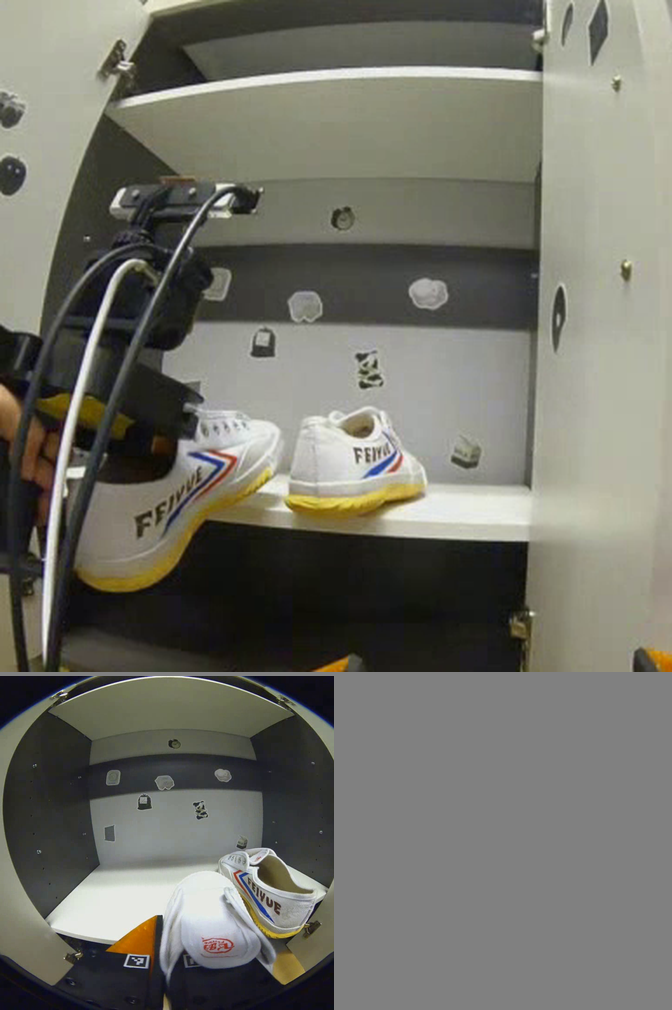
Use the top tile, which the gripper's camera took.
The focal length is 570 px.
<question>Point (x=287, y=422) vs the resting shoe @ (x=356, y=460), which is nearer the lens? Reply in plain English.</question>
<answer>Going with the resting shoe @ (x=356, y=460).</answer>
<question>In three-dimensional space, how far apart are the resting shoe @ (x=356, y=460) and point (x=420, y=298)? Reply in plain English.</question>
<answer>Somewhere around 35.9 centimeters.</answer>
<question>how far is it point (x=104, y=237) to point (x=287, y=422)
Reply in plain English.</question>
<answer>Somewhere around 35.0 centimeters.</answer>
